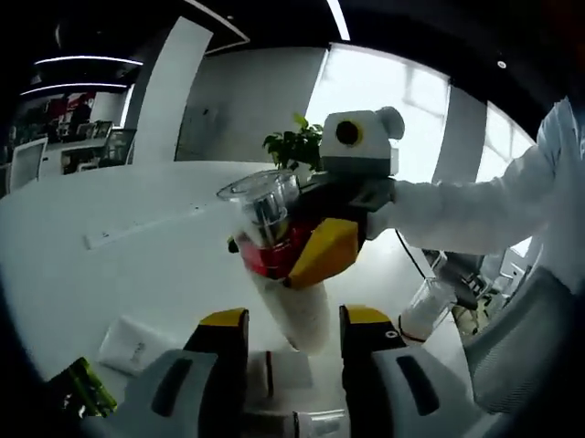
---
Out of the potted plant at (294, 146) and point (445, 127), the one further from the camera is point (445, 127).
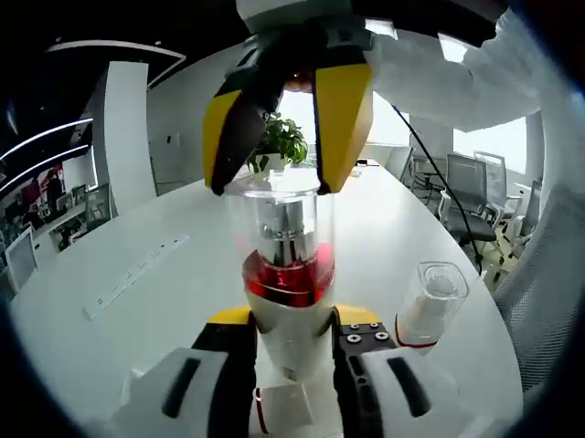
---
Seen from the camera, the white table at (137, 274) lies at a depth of 10 inches.
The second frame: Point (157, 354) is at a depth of 5 inches.
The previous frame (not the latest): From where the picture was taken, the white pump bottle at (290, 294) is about 4 inches away.
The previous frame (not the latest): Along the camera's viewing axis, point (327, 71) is 82 inches out.
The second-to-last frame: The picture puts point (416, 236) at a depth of 9 inches.
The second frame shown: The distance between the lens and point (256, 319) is 4 inches.
